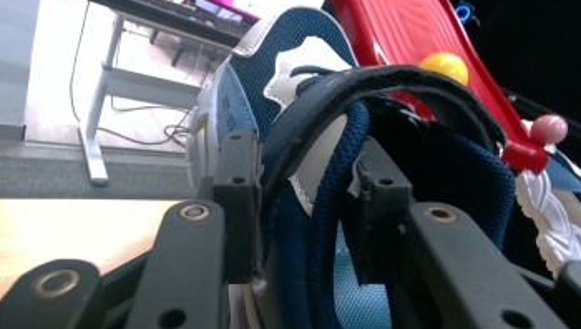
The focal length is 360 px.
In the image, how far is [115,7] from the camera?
2.988 ft

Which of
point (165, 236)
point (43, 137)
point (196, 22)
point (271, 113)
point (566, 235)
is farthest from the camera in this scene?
point (43, 137)

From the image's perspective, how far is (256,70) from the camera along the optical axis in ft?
0.542

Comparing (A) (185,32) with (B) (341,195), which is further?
(A) (185,32)

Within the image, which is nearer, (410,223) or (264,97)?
(410,223)

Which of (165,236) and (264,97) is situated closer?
(165,236)

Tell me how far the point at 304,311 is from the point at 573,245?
0.441 meters

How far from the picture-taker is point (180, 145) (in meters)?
2.095

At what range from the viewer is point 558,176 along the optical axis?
1.407ft

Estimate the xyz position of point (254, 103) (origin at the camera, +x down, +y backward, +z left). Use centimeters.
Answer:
(-2.6, -15.3, 1.5)

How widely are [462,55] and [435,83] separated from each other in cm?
38.7

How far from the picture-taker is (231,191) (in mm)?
82

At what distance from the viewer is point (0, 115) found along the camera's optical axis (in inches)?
54.16

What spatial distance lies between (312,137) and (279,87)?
0.066m

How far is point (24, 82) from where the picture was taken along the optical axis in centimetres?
136.3

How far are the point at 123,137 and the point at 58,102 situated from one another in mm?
360

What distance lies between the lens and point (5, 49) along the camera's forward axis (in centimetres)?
126.6

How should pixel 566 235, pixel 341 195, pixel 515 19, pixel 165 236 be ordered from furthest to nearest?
pixel 515 19, pixel 566 235, pixel 341 195, pixel 165 236

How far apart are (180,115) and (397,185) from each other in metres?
2.499

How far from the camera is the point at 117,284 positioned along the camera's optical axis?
0.221ft

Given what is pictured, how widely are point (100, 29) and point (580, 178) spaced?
5.763 feet

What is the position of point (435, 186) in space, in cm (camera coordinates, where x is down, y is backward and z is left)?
(0.8, -13.3, -5.2)

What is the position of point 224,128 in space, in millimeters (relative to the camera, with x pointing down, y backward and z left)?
(-15, -147, 27)
